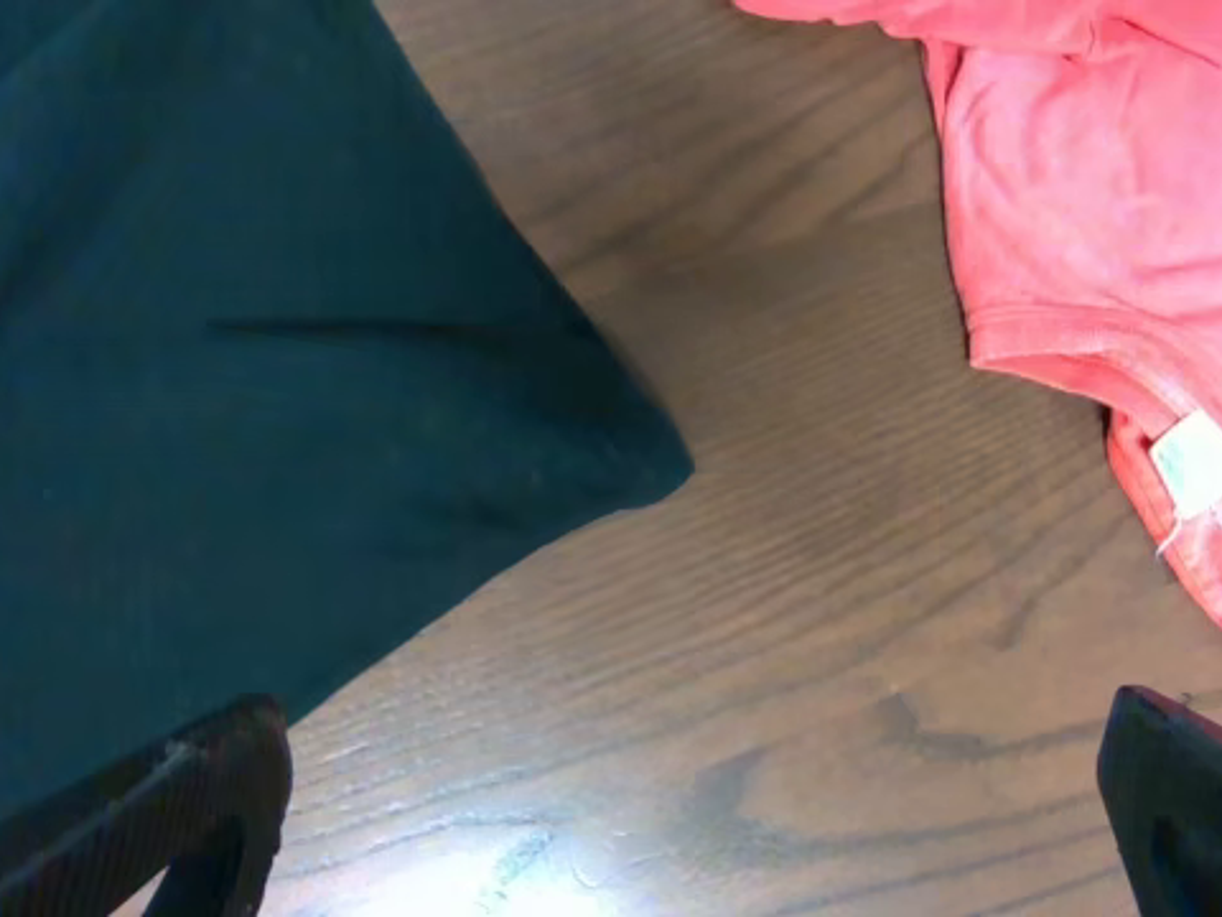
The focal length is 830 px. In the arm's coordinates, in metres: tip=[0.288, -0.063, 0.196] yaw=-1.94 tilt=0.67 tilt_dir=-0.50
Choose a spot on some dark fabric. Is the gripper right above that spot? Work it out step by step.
Dark fabric: pixel (263, 403)
Spot straight below the gripper: (630, 684)
Offset right in the picture ≈ -0.136 m
Offset up in the picture ≈ 0.096 m
Picture right, in the arm's axes = (cos(yaw), sin(yaw)) = (cos(-1.94), sin(-1.94)) = (-0.361, -0.933)
Picture up, in the arm's axes = (-sin(yaw), cos(yaw)) = (0.933, -0.361)
Move = offset right · picture right + offset up · picture up = -0.136 · (-0.361, -0.933) + 0.096 · (0.933, -0.361) = (0.139, 0.092) m
Goal = tip + move = (0.288, -0.063) + (0.139, 0.092) = (0.427, 0.029) m
Distance to move = √(0.139² + 0.092²) = 0.167 m
Lined up (within 0.02 m)? 0.167 ≥ 0.02, so no
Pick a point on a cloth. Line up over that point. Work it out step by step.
Cloth: pixel (1213, 192)
Spot straight below the gripper: (630, 684)
Offset right in the picture ≈ 0.238 m
Offset up in the picture ≈ 0.200 m
Picture right, in the arm's axes = (cos(yaw), sin(yaw)) = (cos(-1.94), sin(-1.94)) = (-0.361, -0.933)
Picture up, in the arm's axes = (-sin(yaw), cos(yaw)) = (0.933, -0.361)
Move = offset right · picture right + offset up · picture up = 0.238 · (-0.361, -0.933) + 0.200 · (0.933, -0.361) = (0.101, -0.294) m
Goal = tip + move = (0.288, -0.063) + (0.101, -0.294) = (0.389, -0.357) m
Distance to move = √(0.101² + (-0.294)²) = 0.311 m
Lined up already (within 0.02 m)? 0.311 ≥ 0.02, so no
